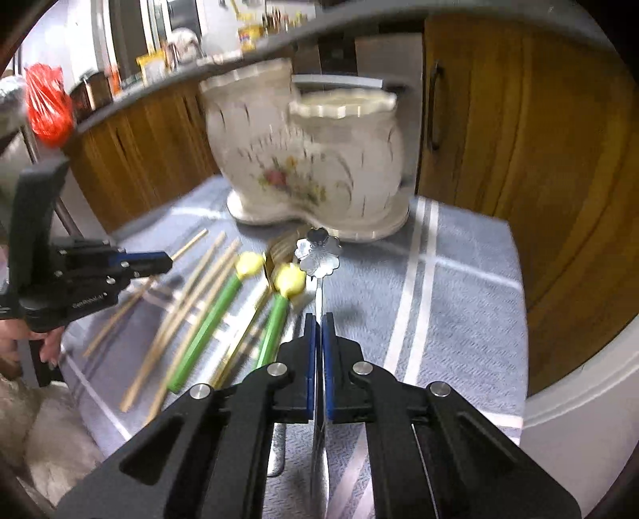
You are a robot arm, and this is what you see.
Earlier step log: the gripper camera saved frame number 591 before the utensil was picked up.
Q: Checking: how far is the surface at (160, 409) from my camera right now? Tell me briefly.
A: It's roughly 12.3 centimetres from the lens.
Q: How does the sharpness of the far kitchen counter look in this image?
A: Slightly soft and blurry
Q: Determine the additional camera distance of the thin flower spoon near (318, 251) over the surface at (466, 413). Tell me briefly.
A: The thin flower spoon near (318, 251) sits 8.6 centimetres further back.
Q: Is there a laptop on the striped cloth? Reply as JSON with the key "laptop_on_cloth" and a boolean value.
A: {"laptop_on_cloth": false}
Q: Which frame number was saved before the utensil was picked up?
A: Frame number 591 was saved before the utensil was picked up.
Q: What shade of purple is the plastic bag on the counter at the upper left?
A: The plastic bag isn't purple; it is red.
Q: Give me the direct distance from the surface at (160, 409) to the thin flower spoon near (318, 251). Tell me briefly.
A: Roughly 15.6 centimetres in a straight line.
